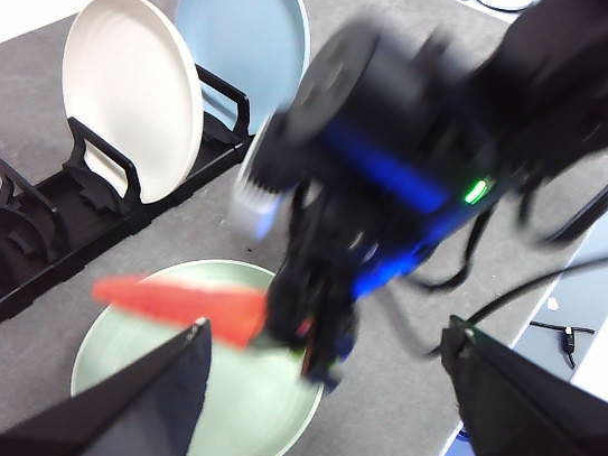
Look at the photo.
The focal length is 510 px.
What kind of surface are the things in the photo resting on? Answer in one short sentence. They are resting on a mottled grey surface.
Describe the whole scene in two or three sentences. A blurred black robotic arm with blue patches and a small green light reaches over a pale green plate, with a blurry orange-red object at its end. To the left, a black rack holds upright plates, including a cream one and a light blue one. Dark gripper fingers show at the bottom of the view, and everything sits over a grey surface.
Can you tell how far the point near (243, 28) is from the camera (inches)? 23.2 inches
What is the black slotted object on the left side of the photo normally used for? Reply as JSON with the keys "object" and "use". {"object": "rack", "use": "holding plates upright"}
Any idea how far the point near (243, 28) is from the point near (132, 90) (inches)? 5.9 inches
